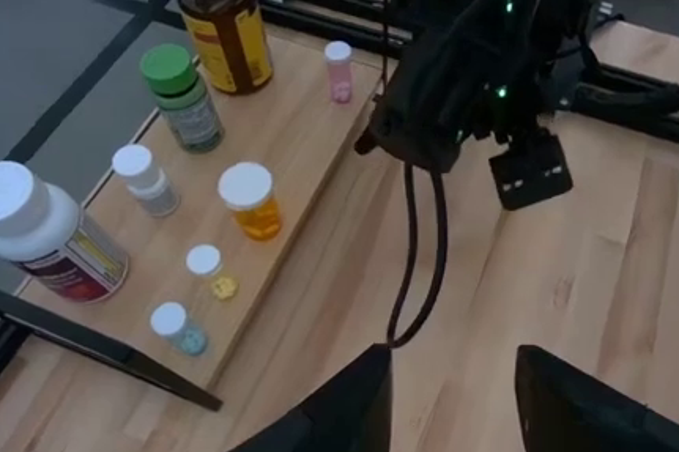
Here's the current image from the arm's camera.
<question>distance left right from fingers to the pale round cap at (x=169, y=318)? No need to be exact. Reply in plain English.</question>
<answer>Roughly 197 mm to the left.</answer>
<question>The pale round cap at (x=169, y=318): still ahead of the fingertips after they advance 600 mm in the direction they face? Answer yes or no.</question>
<answer>no</answer>
<question>Left/right offset of the white-capped bottle at (x=145, y=177) with respect to the end effector? No need to be exact. Reply in plain English.</question>
<answer>247 mm to the left.</answer>
<question>If I wanted my jaws lined up with the white cap at (x=246, y=178), how far would I slide sideways? No need to be exact. Reply in plain English.</question>
<answer>Something like 156 mm to the left.</answer>
<question>Approach-axis distance from fingertips to the white cap at (x=246, y=178), please. No need to be exact. Reply in plain English.</question>
<answer>Roughly 343 mm ahead of the tips.</answer>
